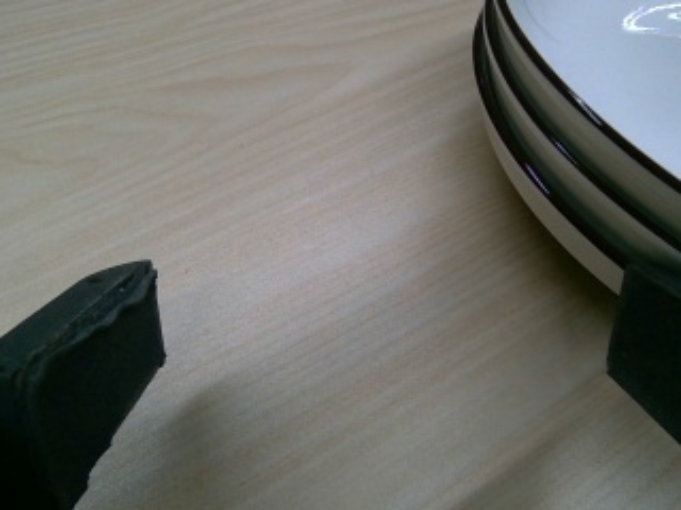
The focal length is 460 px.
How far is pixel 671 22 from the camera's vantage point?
16.7cm

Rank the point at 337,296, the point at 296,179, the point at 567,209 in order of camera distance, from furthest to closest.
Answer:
the point at 296,179 > the point at 337,296 > the point at 567,209

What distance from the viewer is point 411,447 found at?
0.340 feet

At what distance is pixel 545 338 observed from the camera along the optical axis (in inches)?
4.68

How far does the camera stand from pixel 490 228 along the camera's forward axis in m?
0.137

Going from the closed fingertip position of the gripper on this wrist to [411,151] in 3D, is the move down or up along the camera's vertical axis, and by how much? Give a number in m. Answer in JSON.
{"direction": "up", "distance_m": 0.042}

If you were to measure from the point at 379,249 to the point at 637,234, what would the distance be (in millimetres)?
67

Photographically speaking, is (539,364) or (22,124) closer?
(539,364)

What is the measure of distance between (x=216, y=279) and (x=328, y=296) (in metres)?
0.031

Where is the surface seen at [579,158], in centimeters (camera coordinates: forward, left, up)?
(8.8, -4.6, 1.9)

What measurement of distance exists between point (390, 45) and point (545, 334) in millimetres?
128

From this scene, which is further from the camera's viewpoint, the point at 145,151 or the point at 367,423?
the point at 145,151

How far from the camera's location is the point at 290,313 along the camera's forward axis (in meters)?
0.120

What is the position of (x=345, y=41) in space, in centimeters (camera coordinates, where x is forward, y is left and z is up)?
(18.5, -0.2, 8.6)

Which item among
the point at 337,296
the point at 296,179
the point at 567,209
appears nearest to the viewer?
the point at 567,209

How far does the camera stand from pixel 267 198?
140mm

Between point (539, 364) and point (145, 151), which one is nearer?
point (539, 364)

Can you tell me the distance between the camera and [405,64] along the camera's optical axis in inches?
7.04

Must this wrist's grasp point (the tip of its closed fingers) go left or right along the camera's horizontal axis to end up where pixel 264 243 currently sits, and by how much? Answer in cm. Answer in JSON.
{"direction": "left", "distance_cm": 3.2}

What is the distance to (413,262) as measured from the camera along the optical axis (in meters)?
0.130

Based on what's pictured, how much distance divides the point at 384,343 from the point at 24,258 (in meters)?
0.101

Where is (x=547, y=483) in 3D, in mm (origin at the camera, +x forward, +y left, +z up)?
(100, -46, -50)

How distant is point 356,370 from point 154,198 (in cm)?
8.0

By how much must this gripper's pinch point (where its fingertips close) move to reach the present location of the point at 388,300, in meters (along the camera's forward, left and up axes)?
(0.010, -0.003, -0.005)

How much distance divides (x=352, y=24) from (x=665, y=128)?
0.402 ft

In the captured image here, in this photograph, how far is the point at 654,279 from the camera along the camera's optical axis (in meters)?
0.074

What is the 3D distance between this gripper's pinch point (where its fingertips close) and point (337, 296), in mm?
15
